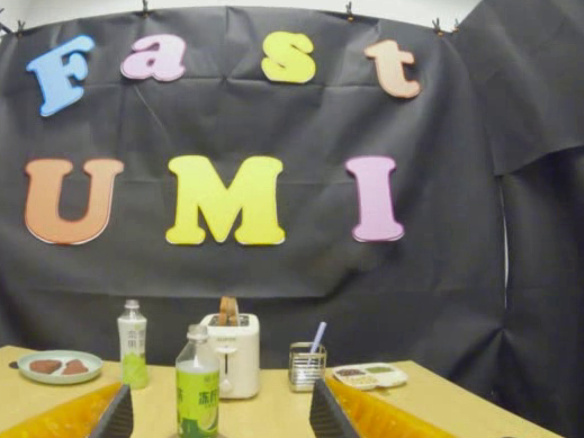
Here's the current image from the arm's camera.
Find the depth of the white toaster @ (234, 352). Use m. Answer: 0.627
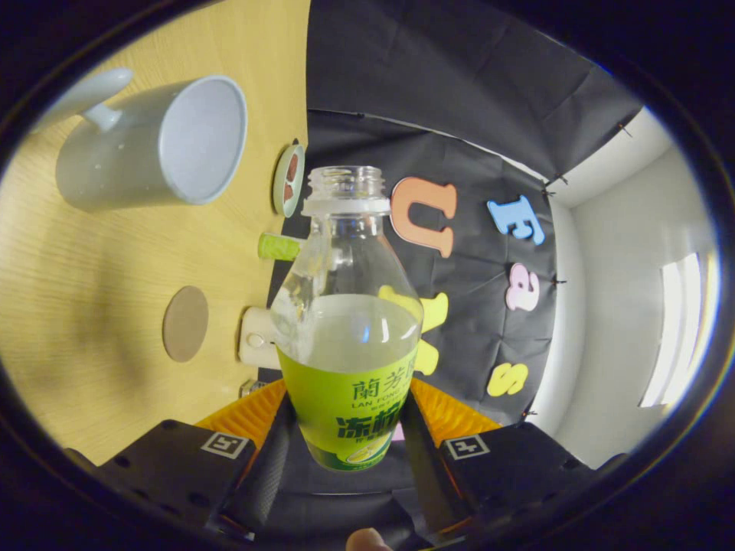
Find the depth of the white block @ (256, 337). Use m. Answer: 0.419
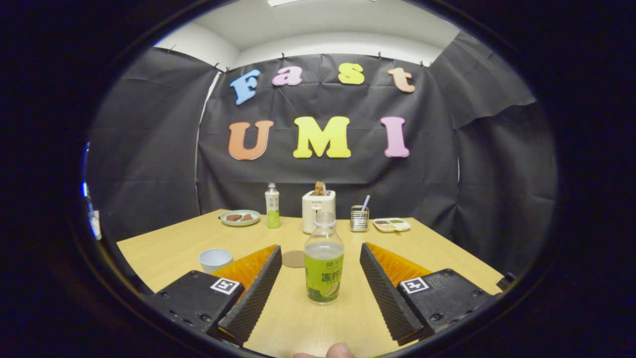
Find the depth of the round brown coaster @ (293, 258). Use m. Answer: 0.395
